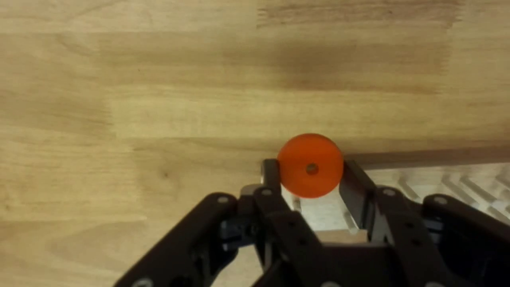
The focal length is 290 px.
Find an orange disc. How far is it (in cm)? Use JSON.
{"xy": [310, 158], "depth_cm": 16.3}
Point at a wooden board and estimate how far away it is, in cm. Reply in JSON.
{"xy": [160, 91], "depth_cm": 21.4}
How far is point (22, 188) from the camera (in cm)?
24.5
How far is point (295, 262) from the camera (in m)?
0.078
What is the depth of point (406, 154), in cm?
22.8
